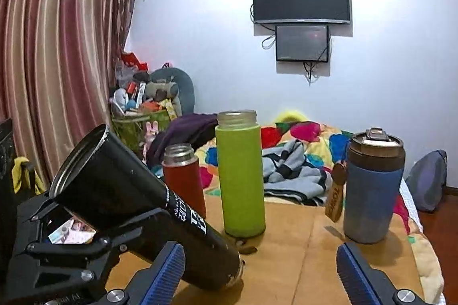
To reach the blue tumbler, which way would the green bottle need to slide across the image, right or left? right
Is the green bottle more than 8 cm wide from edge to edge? no
